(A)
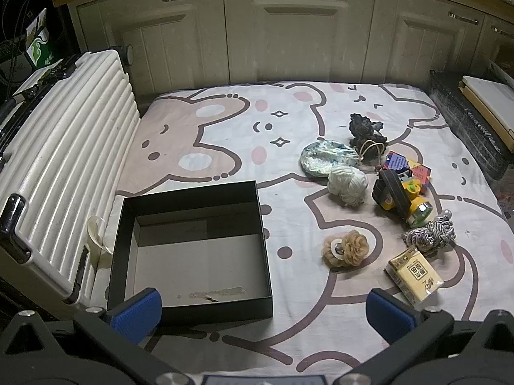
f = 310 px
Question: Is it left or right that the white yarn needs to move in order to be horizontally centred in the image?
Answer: left

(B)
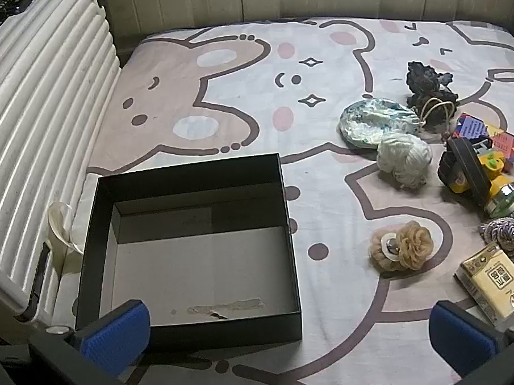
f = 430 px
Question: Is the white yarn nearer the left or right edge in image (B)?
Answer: right

